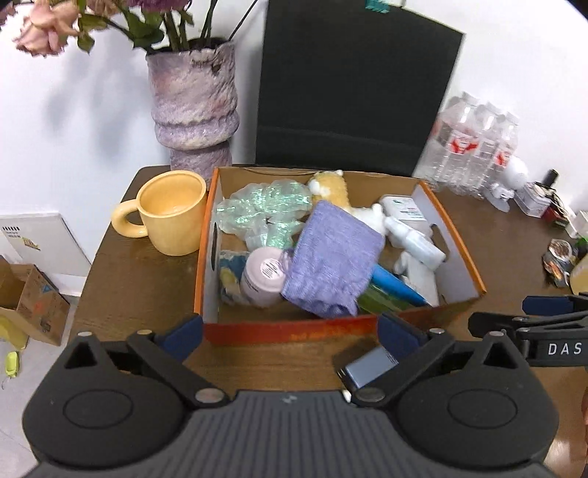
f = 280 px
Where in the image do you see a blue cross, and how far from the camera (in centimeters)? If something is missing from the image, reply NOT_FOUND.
NOT_FOUND
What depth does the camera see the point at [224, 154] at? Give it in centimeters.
Roughly 41.6 cm
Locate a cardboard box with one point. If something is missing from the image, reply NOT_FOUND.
[456, 254]
